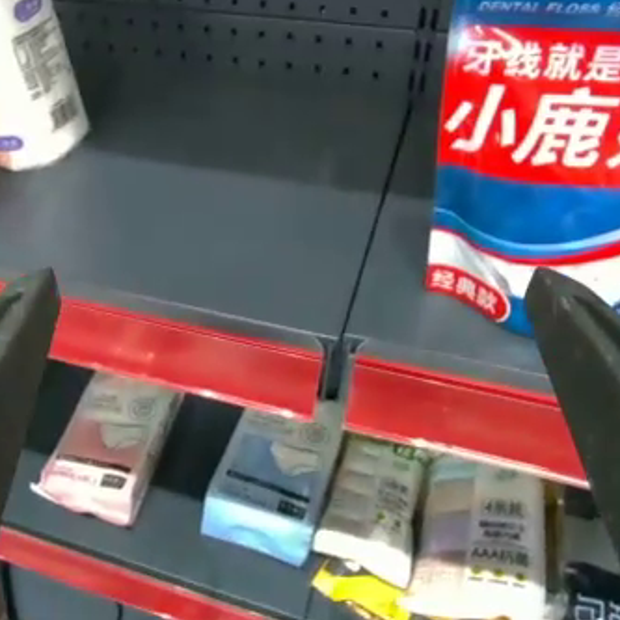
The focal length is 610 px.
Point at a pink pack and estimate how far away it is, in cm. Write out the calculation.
Pixel: (108, 449)
Edge pixels: (65, 428), (154, 462)
Size in pixels = sqrt((154 - 65)^2 + (462 - 428)^2) = 95 px
Real size: about 11.8 cm
Distance from the camera = focal length * real size / size in pixels = 610 * 11.8 / 95 = 75.8 cm
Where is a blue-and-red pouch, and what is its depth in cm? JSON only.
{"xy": [600, 144], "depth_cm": 24.9}
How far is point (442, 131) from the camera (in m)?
0.268
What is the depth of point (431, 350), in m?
0.293
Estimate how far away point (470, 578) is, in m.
0.579
